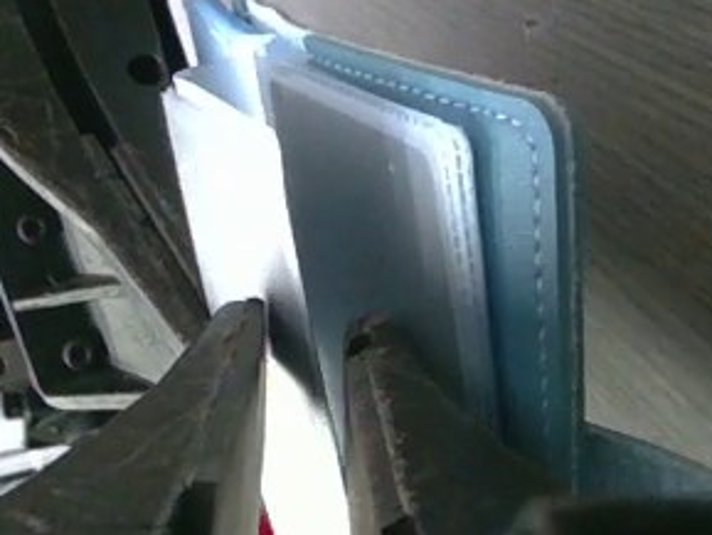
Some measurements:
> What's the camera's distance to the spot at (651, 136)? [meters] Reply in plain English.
The camera sees the spot at (651, 136) at a depth of 0.162m.
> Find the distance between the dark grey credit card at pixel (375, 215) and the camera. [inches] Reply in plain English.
The dark grey credit card at pixel (375, 215) lies at roughly 4.9in from the camera.
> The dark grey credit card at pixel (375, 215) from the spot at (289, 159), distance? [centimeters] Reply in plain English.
Straight-line distance, the dark grey credit card at pixel (375, 215) to the spot at (289, 159): 2.4cm.
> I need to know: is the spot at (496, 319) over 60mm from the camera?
yes
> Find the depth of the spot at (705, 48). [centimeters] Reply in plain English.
The spot at (705, 48) appears at a camera distance of 14.2cm.
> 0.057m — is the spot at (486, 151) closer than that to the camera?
no
